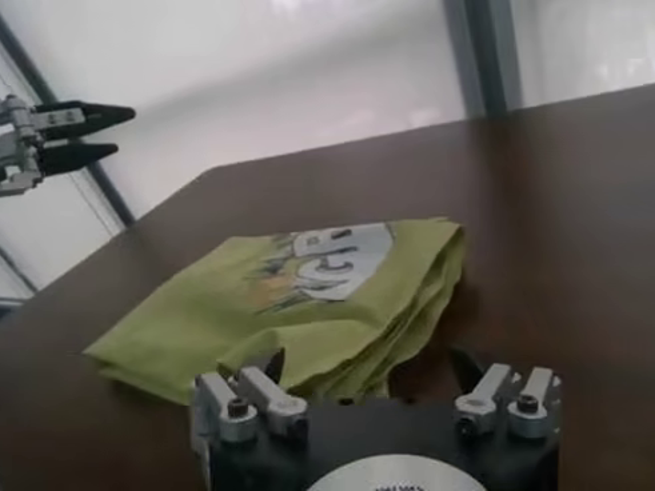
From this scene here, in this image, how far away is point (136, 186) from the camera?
1.33 meters

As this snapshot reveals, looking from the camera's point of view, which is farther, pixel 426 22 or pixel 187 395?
pixel 426 22

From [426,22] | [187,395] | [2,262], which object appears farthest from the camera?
[2,262]

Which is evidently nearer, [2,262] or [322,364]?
[322,364]

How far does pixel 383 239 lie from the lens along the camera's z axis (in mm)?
366

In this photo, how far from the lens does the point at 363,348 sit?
27.1 cm

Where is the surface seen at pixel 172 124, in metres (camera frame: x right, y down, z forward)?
(-0.387, -0.302, 1.124)

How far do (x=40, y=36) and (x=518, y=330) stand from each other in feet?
4.44

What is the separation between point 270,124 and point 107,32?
0.45m

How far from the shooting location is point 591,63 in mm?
680

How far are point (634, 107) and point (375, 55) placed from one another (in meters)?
0.47

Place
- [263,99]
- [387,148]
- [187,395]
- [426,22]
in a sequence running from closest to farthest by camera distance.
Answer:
[187,395], [387,148], [426,22], [263,99]

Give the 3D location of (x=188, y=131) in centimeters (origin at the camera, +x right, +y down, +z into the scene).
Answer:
(-34.4, -28.3, 111.3)

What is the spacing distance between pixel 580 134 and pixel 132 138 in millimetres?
1114

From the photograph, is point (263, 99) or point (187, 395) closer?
point (187, 395)

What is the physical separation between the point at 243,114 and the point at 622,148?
0.80 metres

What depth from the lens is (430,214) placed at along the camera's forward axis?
44.2 centimetres

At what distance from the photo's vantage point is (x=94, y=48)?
1097 mm

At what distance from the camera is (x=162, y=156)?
1.21 meters

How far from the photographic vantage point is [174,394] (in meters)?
0.34

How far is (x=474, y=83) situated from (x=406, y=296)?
60.6cm

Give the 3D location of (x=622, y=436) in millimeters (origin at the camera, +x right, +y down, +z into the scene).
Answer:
(139, 90, 197)

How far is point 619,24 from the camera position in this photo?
636 mm
